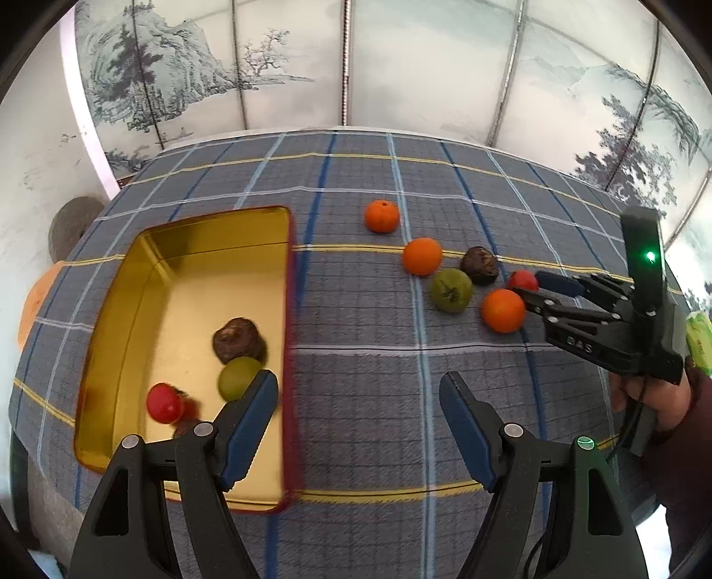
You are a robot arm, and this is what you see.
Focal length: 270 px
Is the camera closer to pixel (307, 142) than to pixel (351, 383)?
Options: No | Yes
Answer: No
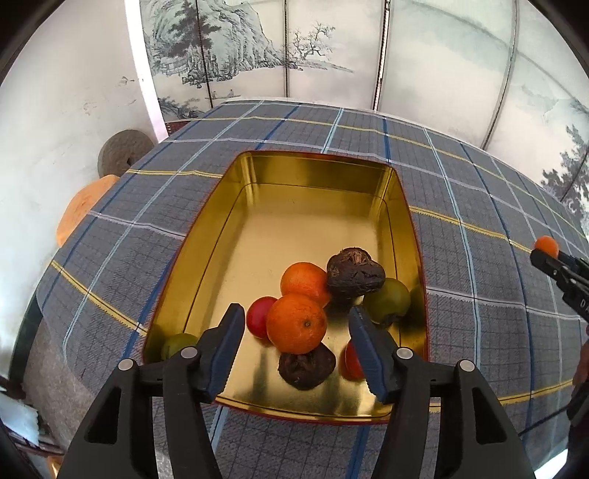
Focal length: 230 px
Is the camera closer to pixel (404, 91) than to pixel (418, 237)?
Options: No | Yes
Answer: No
